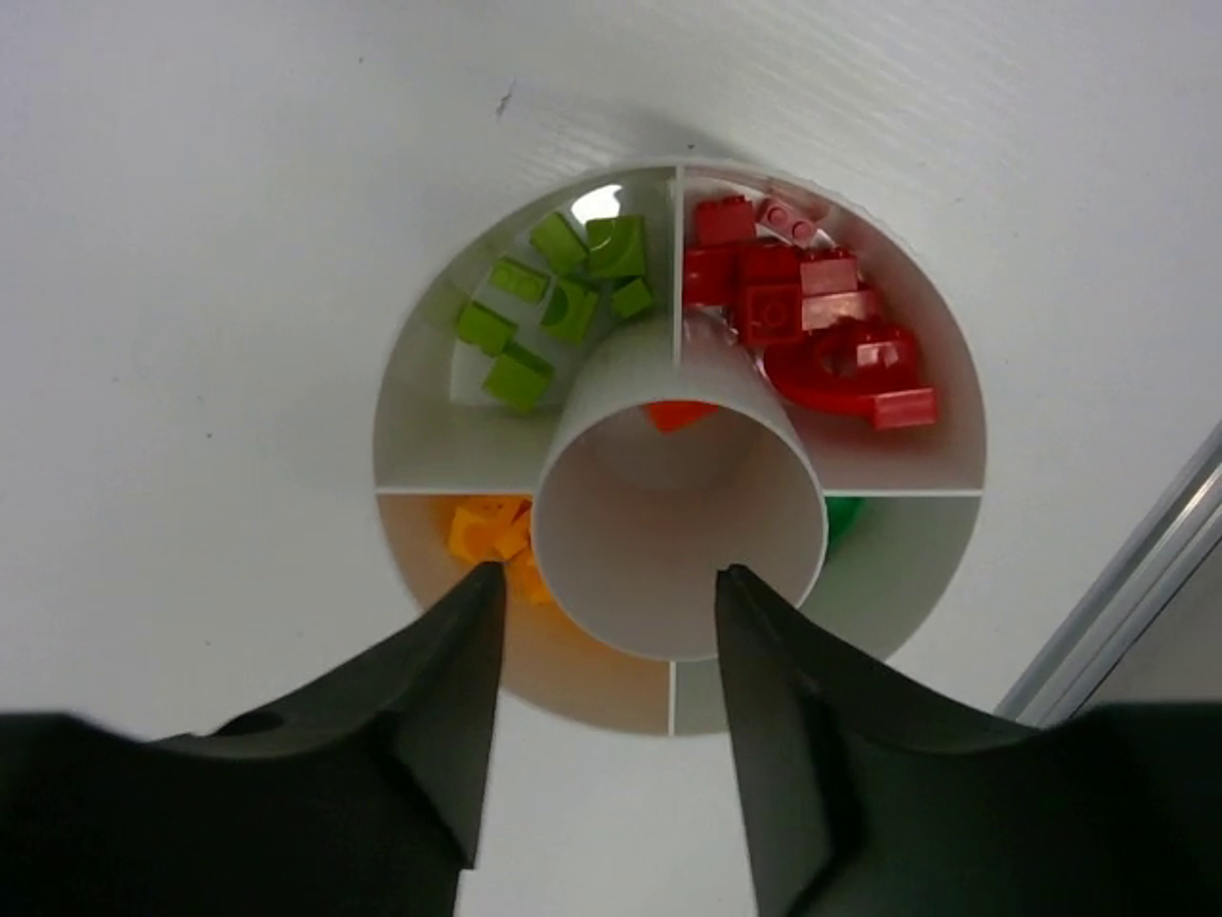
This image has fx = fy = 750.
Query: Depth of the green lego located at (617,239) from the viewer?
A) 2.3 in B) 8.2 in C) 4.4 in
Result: B)
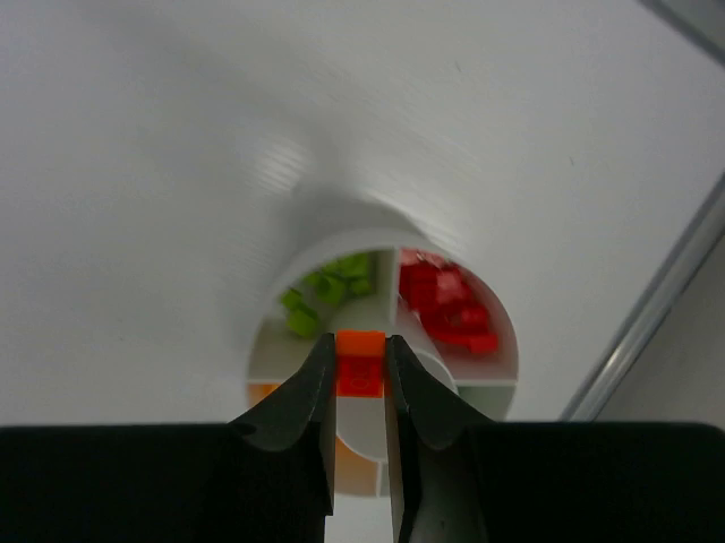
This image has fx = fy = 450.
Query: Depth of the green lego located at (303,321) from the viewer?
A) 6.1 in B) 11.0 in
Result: B)
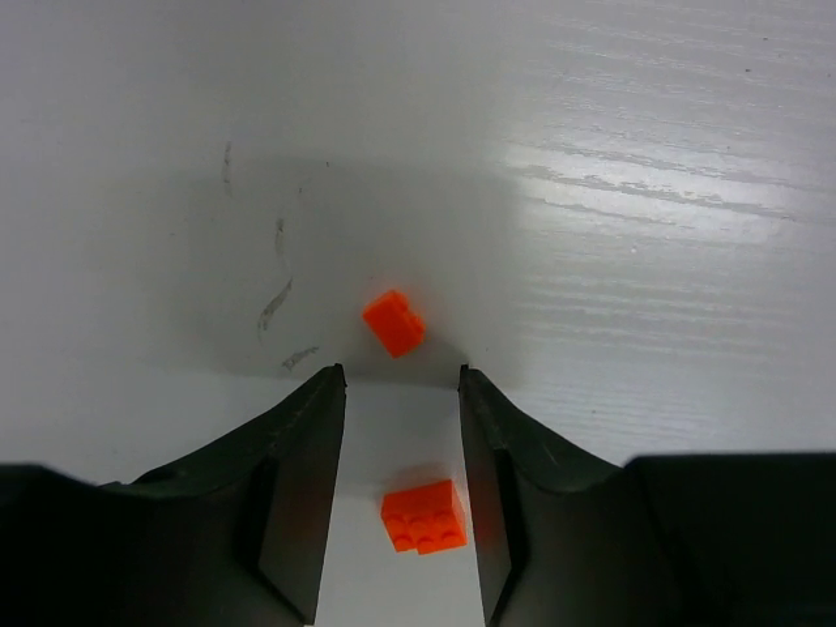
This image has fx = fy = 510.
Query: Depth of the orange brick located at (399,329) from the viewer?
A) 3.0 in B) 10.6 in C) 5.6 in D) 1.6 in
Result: C)
